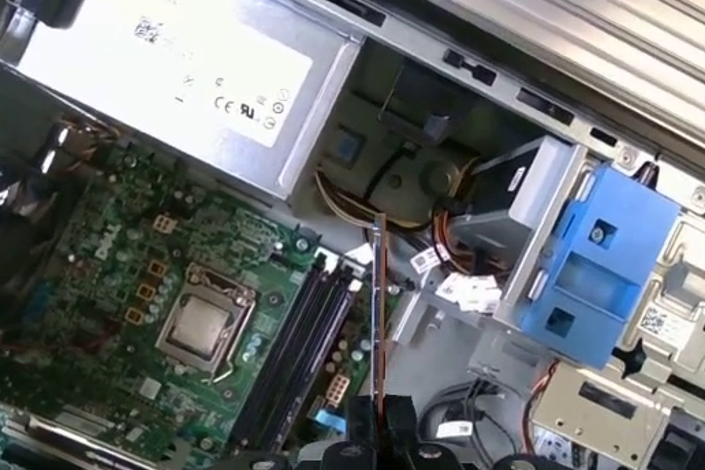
the processor socket at pixel (x=209, y=314)_width = 1.9 inches
the blue bracket at pixel (x=611, y=235) aperture needed = 1.7 inches
more distant of the blue bracket at pixel (x=611, y=235) / the processor socket at pixel (x=209, y=314) = the processor socket
max dimension of the blue bracket at pixel (x=611, y=235) = 3.2 inches
3D distance between the processor socket at pixel (x=209, y=314) and the blue bracket at pixel (x=611, y=235) = 10.1 inches
